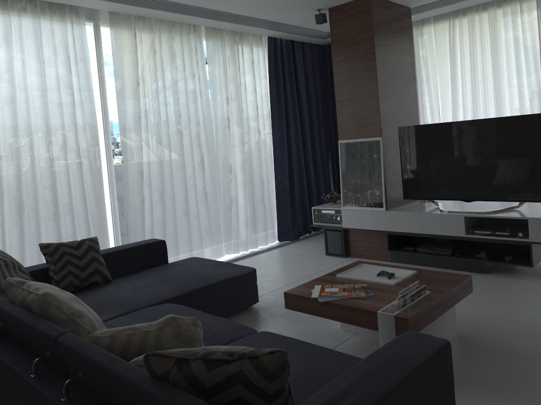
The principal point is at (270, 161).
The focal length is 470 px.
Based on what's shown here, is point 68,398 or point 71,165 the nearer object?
point 68,398

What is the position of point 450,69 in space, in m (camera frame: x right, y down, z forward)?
(2.07, -1.06, 5.38)

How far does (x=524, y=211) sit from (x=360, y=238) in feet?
4.96

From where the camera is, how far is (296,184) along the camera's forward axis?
604 centimetres

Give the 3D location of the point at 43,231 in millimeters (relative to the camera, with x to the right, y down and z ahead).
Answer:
(-1884, 589, 3874)

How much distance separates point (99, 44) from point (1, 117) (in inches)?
44.2

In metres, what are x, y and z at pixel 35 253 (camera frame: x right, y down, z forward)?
(-1.92, 0.76, 3.80)

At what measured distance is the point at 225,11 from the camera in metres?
4.55

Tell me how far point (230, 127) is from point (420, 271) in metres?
2.96

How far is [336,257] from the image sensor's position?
4.83 meters

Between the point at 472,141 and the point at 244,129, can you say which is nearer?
the point at 472,141

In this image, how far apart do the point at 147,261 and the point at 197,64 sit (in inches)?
86.2

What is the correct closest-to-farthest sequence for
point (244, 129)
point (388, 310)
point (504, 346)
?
point (388, 310), point (504, 346), point (244, 129)

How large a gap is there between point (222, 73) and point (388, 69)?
1.81m

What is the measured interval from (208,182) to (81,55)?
71.0 inches

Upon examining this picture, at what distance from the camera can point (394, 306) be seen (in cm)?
232

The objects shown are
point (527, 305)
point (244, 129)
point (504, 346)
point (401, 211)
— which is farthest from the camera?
point (244, 129)

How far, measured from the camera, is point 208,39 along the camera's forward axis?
5121 mm

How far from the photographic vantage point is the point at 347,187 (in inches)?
186

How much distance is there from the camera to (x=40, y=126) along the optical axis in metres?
3.88

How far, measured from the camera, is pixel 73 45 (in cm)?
406

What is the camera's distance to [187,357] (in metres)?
1.27

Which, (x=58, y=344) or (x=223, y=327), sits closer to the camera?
(x=58, y=344)
